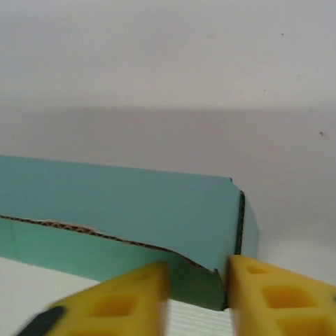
Estimate the left/right move needed to align the gripper with the box at (x=106, y=196). Report lengths in inches.
left by 1.3 inches

Distance of the box at (x=106, y=196) from the lens? Report lengths in inches.
4.0 inches

